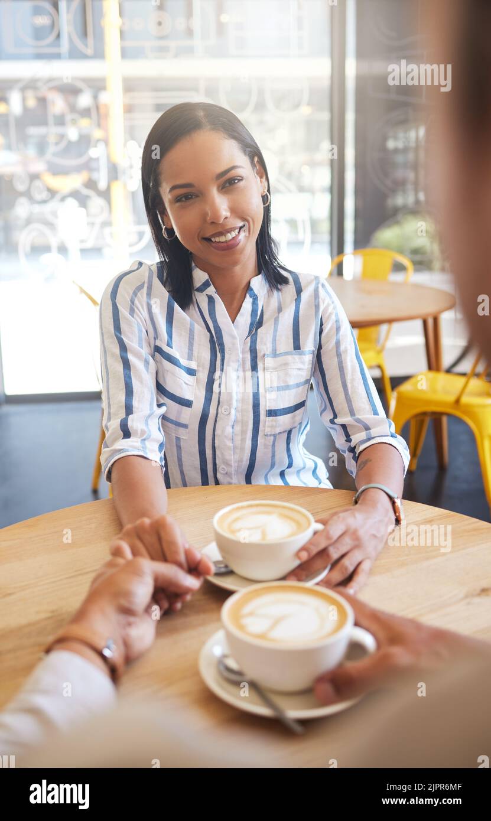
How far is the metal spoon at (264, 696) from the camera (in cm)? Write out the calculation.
Edges: (218, 657), (300, 734)
Actual size across the line of sight: about 10.0 cm
Size in the image = sqrt((300 - 218)^2 + (734 - 657)^2) = 112 px
Focal length: about 740 px
Distance from the camera = focal length * actual size / size in the image = 740 * 10.0 / 112 = 66.1 cm
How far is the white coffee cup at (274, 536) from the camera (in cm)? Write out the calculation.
Edges: (213, 527), (322, 527)
Actual size across the line of sight: about 12.5 cm
Size in the image = 322 - 213 = 109 px
Distance from the camera = focal length * actual size / size in the image = 740 * 12.5 / 109 = 84.9 cm
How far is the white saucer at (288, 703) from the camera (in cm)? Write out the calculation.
Edges: (206, 641), (340, 713)
Actual size across the line of sight: about 13.5 cm
Size in the image = sqrt((340 - 206)^2 + (713 - 641)^2) = 152 px
Distance from the camera = focal length * actual size / size in the image = 740 * 13.5 / 152 = 65.7 cm
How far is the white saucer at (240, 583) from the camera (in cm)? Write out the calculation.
Edges: (203, 549), (324, 577)
Actual size across the line of sight: about 14.8 cm
Size in the image = sqrt((324 - 203)^2 + (577 - 549)^2) = 124 px
Distance from the camera = focal length * actual size / size in the image = 740 * 14.8 / 124 = 88.3 cm
